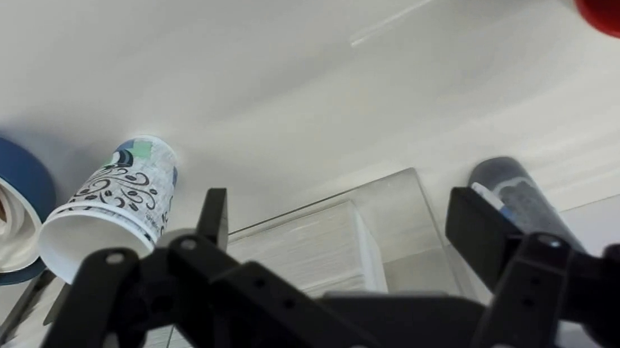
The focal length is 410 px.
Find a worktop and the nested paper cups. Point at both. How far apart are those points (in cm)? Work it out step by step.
Worktop: at (249, 85), depth ≈ 34.9 cm
Nested paper cups: at (126, 187), depth ≈ 30.8 cm
Difference across the image ≈ 12.3 cm
Depth difference = 34.9 - 30.8 = 4.1 cm
Total distance = √(difference across the image² + depth difference²) = √(12.3² + 4.1²) = 13.0 cm
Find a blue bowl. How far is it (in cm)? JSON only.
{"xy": [27, 172], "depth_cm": 37.8}
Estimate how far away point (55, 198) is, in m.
0.438
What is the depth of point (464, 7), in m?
0.300
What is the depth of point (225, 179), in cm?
41.0
